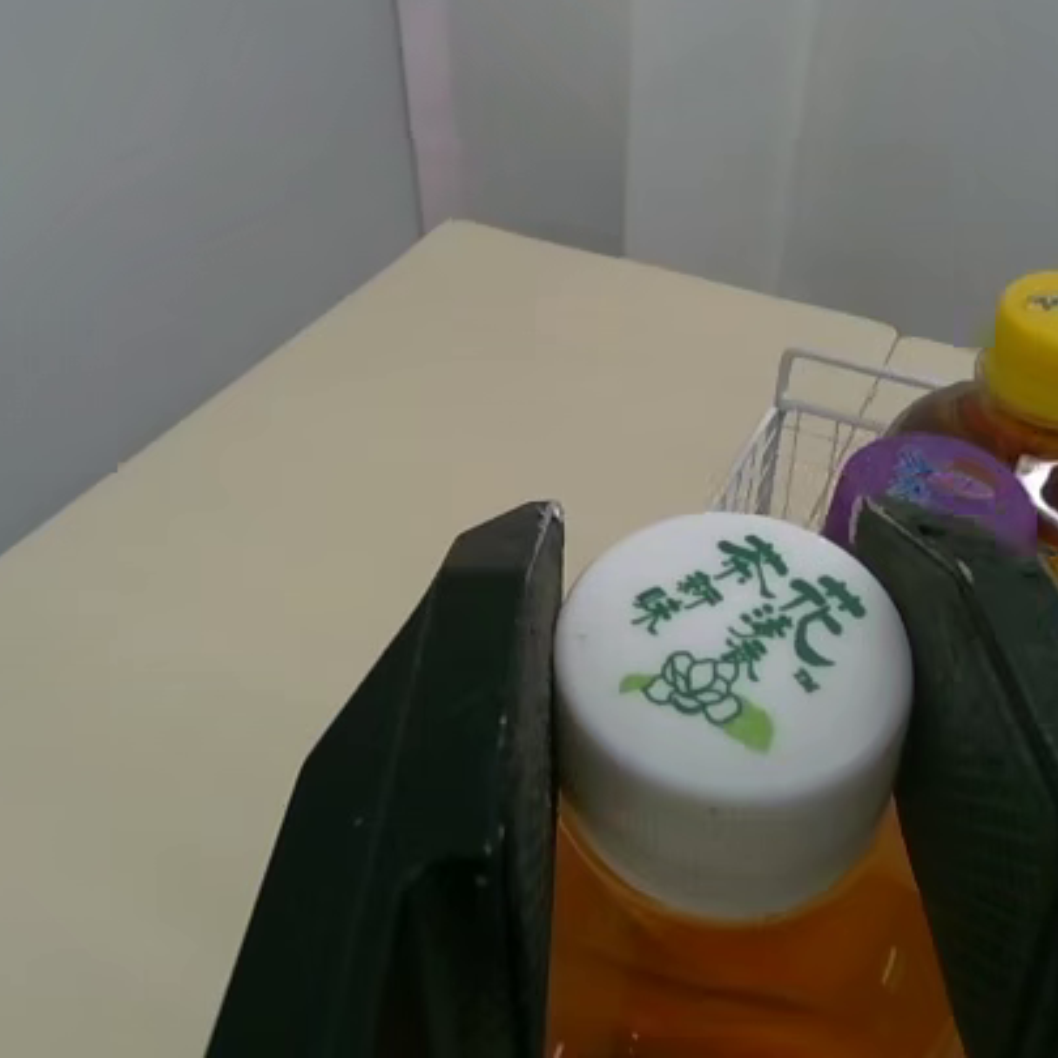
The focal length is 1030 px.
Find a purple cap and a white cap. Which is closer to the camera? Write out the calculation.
Purple cap: at (936, 471), depth ≈ 20.4 cm
White cap: at (732, 651), depth ≈ 8.2 cm
Compare the depths: 8.2 < 20.4
Closer to the camera: white cap
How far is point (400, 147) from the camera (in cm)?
88.8
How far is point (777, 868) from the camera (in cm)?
7.9
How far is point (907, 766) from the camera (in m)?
0.084
